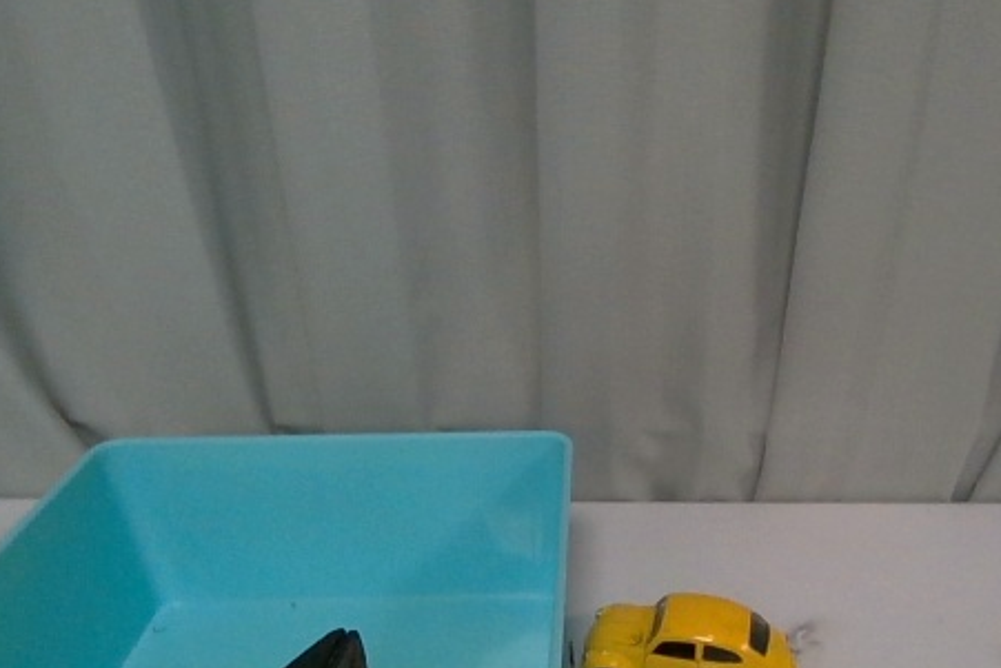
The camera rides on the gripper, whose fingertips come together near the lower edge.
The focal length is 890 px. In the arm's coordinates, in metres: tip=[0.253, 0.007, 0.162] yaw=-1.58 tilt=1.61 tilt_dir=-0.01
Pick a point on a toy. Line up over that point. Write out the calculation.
Toy: at (695, 646)
Going straight down, the gripper lands: below the image
Error right in the image ≈ 0.029 m
Error up in the image ≈ 0.250 m
Image right, in the arm's axes = (cos(yaw), sin(yaw)) = (cos(-1.58), sin(-1.58)) = (-0.009, -1.000)
Image up, in the arm's axes = (-sin(yaw), cos(yaw)) = (1.000, -0.009)
Move = error right × image right + error up × image up = 0.029 × (-0.009, -1.000) + 0.250 × (1.000, -0.009) = (0.250, -0.031) m
New position = tip + move = (0.253, 0.007) + (0.250, -0.031) = (0.503, -0.024) m
Distance to move = √(0.250² + (-0.031)²) = 0.252 m
Lined up before the move (within 0.02 m)? 0.252 ≥ 0.02, so no
